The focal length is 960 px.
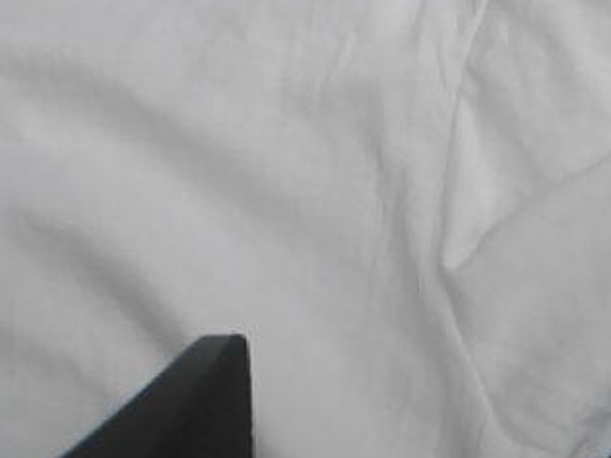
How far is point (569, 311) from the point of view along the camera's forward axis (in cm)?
26.1

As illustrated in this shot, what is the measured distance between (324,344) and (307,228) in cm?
3.4

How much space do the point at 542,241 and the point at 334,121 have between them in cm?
7.0

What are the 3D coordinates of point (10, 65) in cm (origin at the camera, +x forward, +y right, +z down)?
(32.0, -9.3, -5.3)

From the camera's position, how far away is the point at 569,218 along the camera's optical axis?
0.864ft

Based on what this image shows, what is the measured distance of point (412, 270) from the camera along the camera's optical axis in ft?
0.898

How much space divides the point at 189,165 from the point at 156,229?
0.070 ft

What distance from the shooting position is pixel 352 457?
27.1 centimetres

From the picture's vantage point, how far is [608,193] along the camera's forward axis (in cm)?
26.2

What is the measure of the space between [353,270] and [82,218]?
0.285 ft

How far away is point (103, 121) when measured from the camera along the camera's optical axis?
30.7 cm

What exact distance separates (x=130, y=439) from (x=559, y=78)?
0.202 m

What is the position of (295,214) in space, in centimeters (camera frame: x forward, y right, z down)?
(28.4, -0.3, -0.4)

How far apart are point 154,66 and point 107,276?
0.065 m

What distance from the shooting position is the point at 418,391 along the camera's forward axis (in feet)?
0.885

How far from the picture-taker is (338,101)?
0.282 m

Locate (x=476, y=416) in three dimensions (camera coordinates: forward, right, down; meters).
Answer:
(0.265, 0.047, 0.052)

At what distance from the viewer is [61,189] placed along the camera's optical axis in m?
0.308
